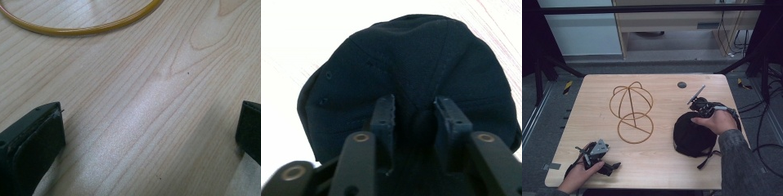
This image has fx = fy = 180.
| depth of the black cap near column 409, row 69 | 11 centimeters |
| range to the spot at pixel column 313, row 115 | 14 centimeters |
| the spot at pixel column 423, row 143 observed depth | 10 centimeters |
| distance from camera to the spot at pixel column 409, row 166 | 10 centimeters |
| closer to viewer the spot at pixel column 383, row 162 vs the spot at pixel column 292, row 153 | The spot at pixel column 383, row 162 |
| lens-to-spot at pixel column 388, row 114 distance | 8 centimeters |
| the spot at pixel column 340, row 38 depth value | 20 centimeters |
